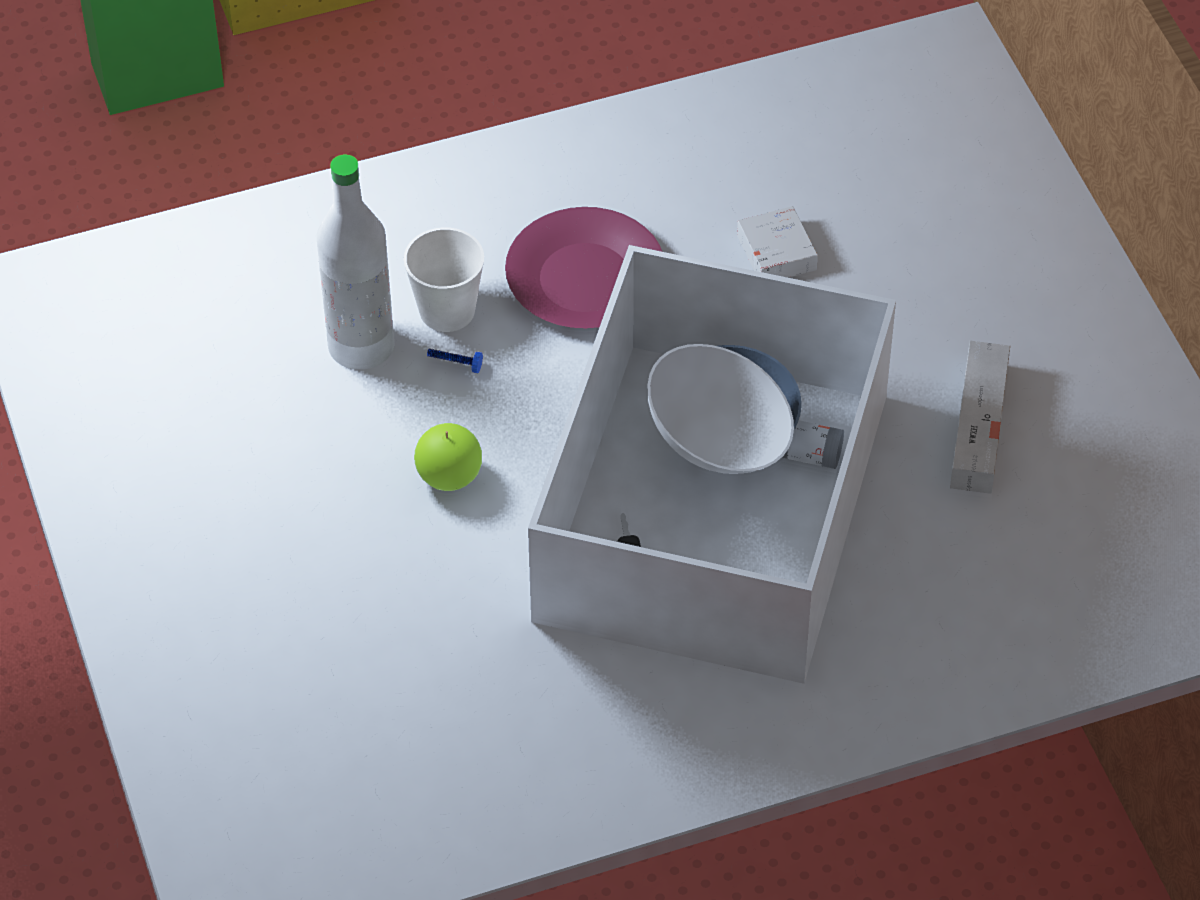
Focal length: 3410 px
Length of the straight line joining the cup at (445,276) and the box at (980,417)? Roughly is fine. Spell it out.
sixty-four centimetres
Is distance camera to the cup at (445,276) smaller than 310 centimetres? (Y/N)
N
If you measured straight from the plate at (572,263) to the point at (654,645) with a ruler, what would you get? Roughly is fine. Spell it out.
fifty-five centimetres
Camera distance of the box at (980,417)? Roughly is fine. Spell it out.
three hundred seventy-six centimetres
How far is the point at (715,482) from where the picture was taken? Roughly is fine. Spell it out.
three hundred seventy-five centimetres
Distance of the plate at (572,263) from the lens? Roughly is fine. Spell it out.
three hundred ninety-five centimetres
